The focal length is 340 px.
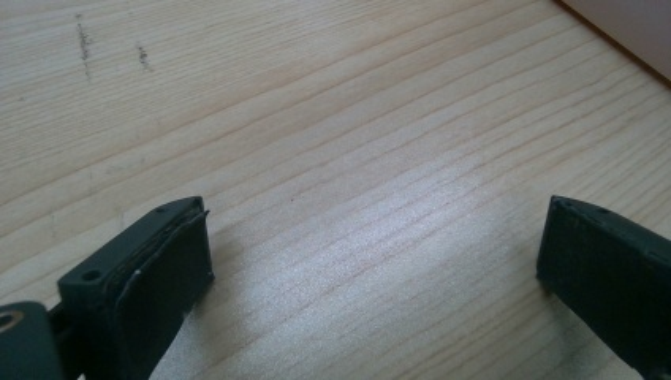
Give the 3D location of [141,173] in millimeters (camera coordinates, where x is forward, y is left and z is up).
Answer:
(118, 67, 6)

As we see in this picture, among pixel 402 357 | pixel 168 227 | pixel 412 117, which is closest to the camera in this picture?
pixel 168 227

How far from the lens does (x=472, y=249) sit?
4.12 inches

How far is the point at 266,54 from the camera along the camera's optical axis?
14.0cm

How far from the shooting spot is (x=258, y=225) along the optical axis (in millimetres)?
109

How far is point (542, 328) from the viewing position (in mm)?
95

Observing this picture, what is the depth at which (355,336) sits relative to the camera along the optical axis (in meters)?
0.095

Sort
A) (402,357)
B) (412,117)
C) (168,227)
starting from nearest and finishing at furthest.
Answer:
(168,227), (402,357), (412,117)

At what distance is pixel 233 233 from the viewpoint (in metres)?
0.108

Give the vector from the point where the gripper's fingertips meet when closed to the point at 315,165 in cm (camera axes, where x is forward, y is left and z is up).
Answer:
(0.4, 1.6, 1.6)

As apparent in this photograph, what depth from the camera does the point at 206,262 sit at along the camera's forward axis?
0.086 metres

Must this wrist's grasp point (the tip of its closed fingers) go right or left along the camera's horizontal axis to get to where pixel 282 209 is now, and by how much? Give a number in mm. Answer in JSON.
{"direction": "left", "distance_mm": 27}

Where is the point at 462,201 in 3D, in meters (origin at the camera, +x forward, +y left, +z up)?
(0.111, -0.041, -0.004)

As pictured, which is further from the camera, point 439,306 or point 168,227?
point 439,306

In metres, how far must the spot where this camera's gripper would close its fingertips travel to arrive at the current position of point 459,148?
0.041

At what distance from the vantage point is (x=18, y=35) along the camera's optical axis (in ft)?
0.482

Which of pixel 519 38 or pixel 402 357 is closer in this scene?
pixel 402 357

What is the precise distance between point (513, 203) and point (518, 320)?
0.036 m

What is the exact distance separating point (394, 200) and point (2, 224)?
0.127 meters

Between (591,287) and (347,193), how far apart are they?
0.223 feet

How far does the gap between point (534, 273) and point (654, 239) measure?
4.1cm

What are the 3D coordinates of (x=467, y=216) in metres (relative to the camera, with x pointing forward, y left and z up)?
(0.109, -0.042, -0.008)

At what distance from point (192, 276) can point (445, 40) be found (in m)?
0.130

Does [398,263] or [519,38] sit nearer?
[398,263]

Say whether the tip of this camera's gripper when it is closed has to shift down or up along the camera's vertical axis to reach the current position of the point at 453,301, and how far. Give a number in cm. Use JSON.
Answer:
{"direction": "down", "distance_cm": 2.5}

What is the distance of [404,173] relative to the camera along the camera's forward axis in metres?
0.116

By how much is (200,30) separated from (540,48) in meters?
0.142
